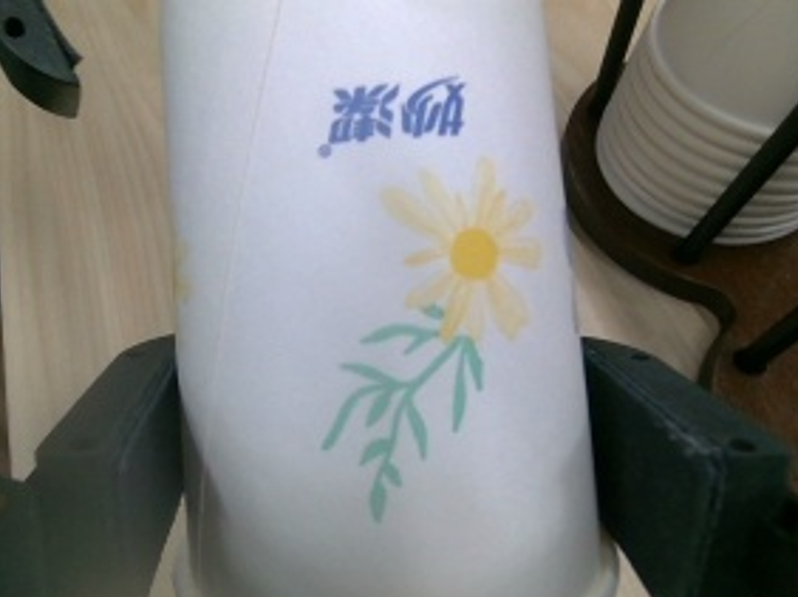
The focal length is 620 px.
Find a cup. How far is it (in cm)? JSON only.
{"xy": [377, 326], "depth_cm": 6.0}
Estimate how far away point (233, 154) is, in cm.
6.3
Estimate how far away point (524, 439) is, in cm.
6.2
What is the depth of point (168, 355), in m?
0.084
